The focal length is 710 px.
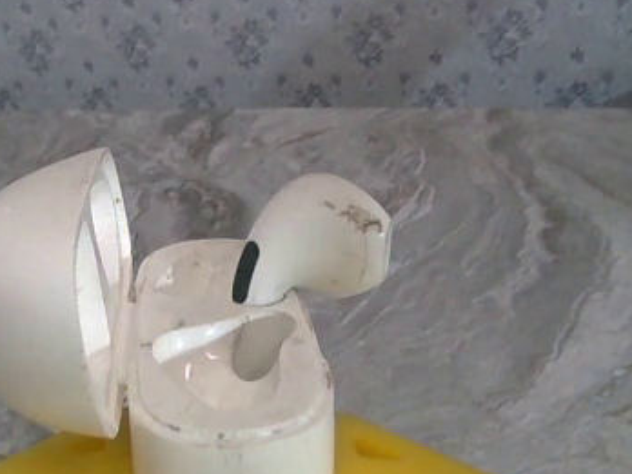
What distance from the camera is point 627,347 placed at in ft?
1.169

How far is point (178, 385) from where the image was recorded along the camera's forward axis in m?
0.064

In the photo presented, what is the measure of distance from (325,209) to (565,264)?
36.4 centimetres

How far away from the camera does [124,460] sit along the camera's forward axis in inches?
2.76

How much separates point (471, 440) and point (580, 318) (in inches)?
3.94

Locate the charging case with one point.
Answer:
(229, 420)

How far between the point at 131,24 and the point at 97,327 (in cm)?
66.1

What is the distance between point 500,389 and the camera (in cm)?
33.5

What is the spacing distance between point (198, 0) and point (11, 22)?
0.688 feet

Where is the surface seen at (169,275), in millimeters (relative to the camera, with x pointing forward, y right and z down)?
(76, -16, 4)

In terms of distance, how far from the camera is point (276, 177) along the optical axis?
1.666ft

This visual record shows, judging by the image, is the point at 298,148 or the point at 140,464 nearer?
the point at 140,464

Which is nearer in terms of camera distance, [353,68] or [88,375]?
[88,375]

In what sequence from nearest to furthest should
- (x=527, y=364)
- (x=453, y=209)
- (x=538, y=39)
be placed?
(x=527, y=364), (x=453, y=209), (x=538, y=39)

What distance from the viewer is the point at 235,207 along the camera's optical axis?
475 millimetres

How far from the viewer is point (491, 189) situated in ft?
1.576

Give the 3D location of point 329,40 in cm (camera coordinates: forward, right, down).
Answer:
(64.3, 1.2, -17.7)

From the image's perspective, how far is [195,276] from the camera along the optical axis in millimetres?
76
